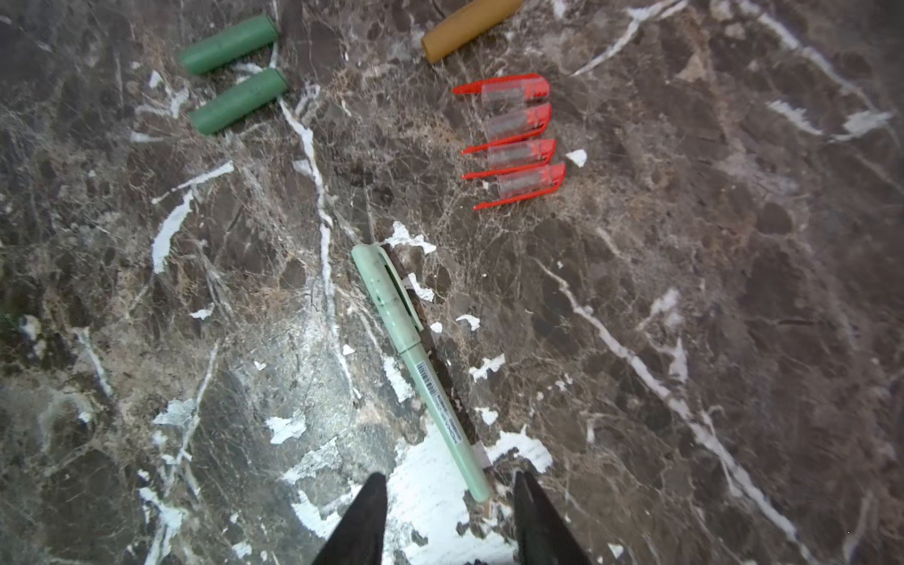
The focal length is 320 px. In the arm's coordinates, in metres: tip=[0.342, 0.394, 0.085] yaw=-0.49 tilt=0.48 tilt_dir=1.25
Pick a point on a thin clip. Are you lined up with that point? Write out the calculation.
Thin clip: pixel (408, 293)
Going straight down, the gripper lands at: (458, 382)
Gap right in the picture ≈ -0.028 m
Gap up in the picture ≈ 0.045 m
Picture right, in the arm's axes = (cos(yaw), sin(yaw)) = (cos(-0.49), sin(-0.49)) = (0.882, -0.471)
Picture up, in the arm's axes = (-sin(yaw), cos(yaw)) = (0.471, 0.882)
Move = gap right × picture right + gap up × picture up = -0.028 × (0.882, -0.471) + 0.045 × (0.471, 0.882) = (-0.004, 0.053) m
Target = tip + move = (0.342, 0.394) + (-0.004, 0.053) = (0.338, 0.447) m
Distance to move = √((-0.004)² + 0.053²) = 0.053 m
Lined up (within 0.02 m)? 0.053 ≥ 0.02, so no
